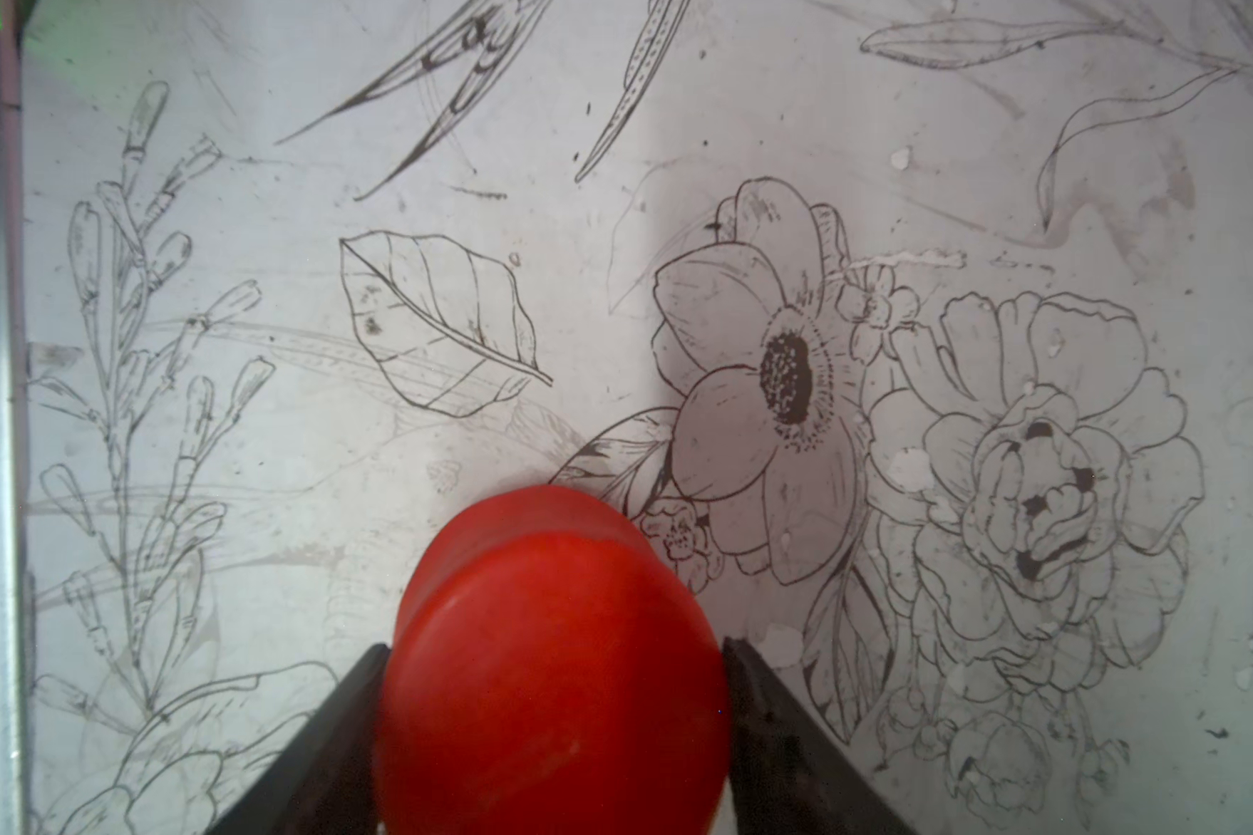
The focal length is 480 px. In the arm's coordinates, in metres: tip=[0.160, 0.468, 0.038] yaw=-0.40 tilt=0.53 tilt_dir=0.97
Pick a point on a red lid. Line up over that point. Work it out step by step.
Red lid: at (550, 667)
Going straight down, the gripper lands at: (559, 673)
Gap right in the image ≈ -0.003 m
Gap up in the image ≈ 0.007 m
Image right, in the arm's axes = (cos(yaw), sin(yaw)) = (cos(-0.40), sin(-0.40)) = (0.921, -0.389)
Image up, in the arm's axes = (-sin(yaw), cos(yaw)) = (0.389, 0.921)
Move = gap right × image right + gap up × image up = -0.003 × (0.921, -0.389) + 0.007 × (0.389, 0.921) = (0.000, 0.008) m
New position = tip + move = (0.160, 0.468) + (0.000, 0.008) = (0.160, 0.476) m
Length of the move = √(0.000² + 0.008²) = 0.008 m
Already lined up (within 0.02 m)? 0.008 < 0.02, so yes
